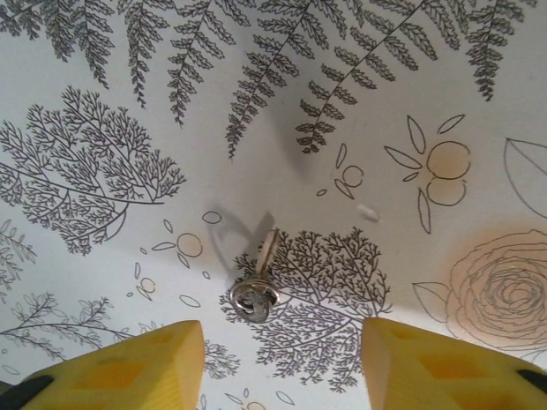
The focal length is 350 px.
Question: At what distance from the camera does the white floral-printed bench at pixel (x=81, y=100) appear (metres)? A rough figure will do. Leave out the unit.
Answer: 0.11

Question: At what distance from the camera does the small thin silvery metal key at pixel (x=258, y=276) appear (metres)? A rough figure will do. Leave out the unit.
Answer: 0.11

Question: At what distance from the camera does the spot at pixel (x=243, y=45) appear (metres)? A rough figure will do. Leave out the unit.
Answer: 0.09

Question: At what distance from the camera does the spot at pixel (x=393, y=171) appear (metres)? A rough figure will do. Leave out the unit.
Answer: 0.09

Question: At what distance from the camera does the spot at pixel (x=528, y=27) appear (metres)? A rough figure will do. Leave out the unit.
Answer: 0.07

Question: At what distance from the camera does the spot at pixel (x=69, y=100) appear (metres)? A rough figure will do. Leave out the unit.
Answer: 0.11

